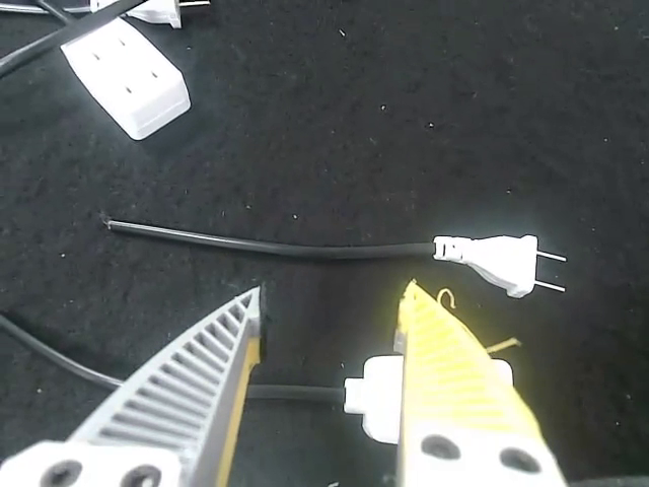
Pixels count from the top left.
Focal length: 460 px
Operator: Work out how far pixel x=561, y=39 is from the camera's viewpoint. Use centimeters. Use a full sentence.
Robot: Looking through the camera, pixel x=561, y=39 is about 23.6 cm away.
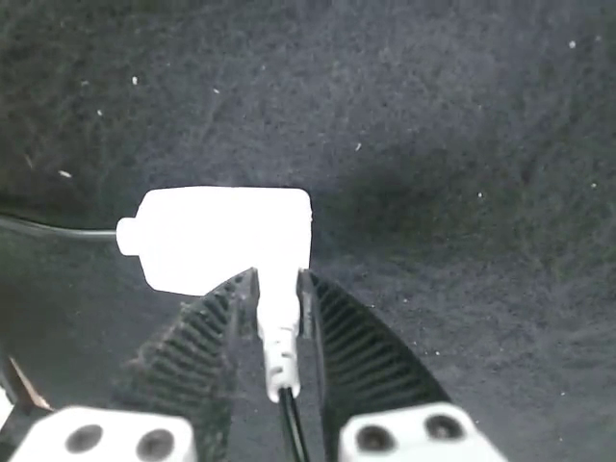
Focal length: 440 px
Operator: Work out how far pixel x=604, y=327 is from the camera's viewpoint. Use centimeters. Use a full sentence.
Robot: Looking through the camera, pixel x=604, y=327 is about 15.9 cm away.
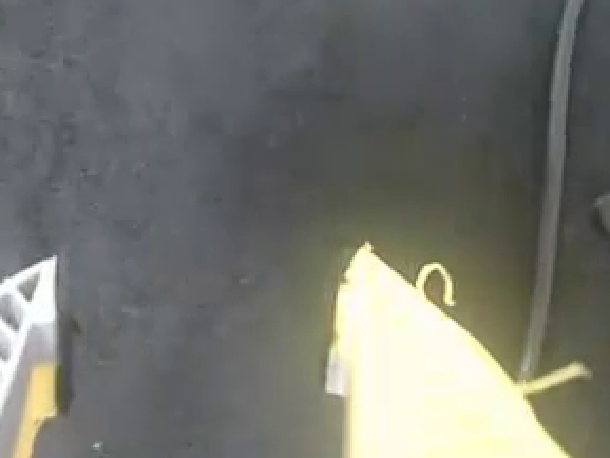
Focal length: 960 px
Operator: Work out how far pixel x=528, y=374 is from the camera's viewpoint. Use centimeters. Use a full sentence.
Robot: Looking through the camera, pixel x=528, y=374 is about 15.9 cm away.
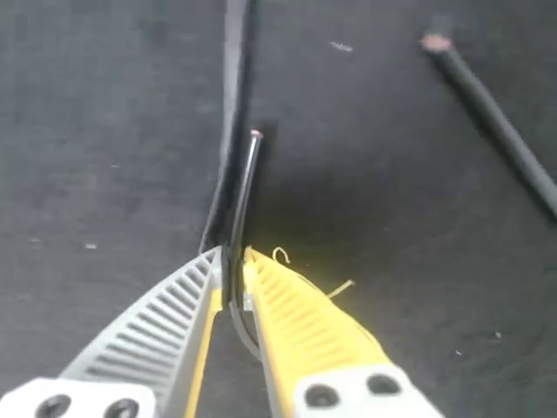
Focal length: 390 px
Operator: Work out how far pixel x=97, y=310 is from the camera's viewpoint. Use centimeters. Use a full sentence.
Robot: Looking through the camera, pixel x=97, y=310 is about 13.2 cm away.
